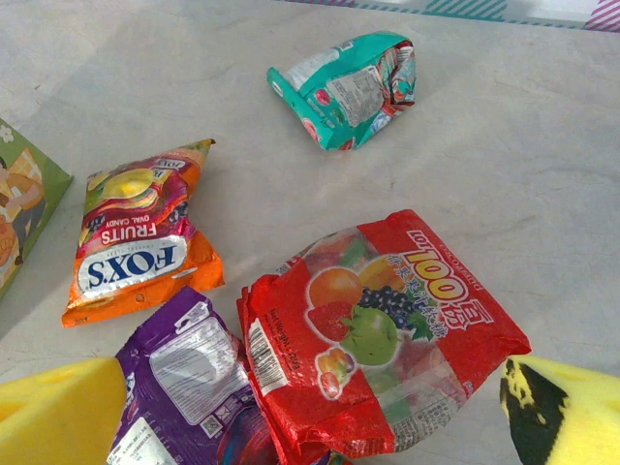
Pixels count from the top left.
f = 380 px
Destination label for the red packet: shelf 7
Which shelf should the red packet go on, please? The red packet should go on shelf 7.
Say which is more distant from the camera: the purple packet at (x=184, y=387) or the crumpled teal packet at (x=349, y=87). The crumpled teal packet.
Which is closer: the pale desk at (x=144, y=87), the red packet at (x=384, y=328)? The red packet.
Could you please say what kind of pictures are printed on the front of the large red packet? Pictures of fruit.
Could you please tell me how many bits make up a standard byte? Eight bits.
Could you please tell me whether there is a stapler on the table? No, there isn't.
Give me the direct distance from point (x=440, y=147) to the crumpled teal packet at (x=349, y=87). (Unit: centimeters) Around 10.4 cm.
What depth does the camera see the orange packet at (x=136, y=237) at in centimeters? Around 31.0 cm.
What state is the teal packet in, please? Crumpled and folded over.
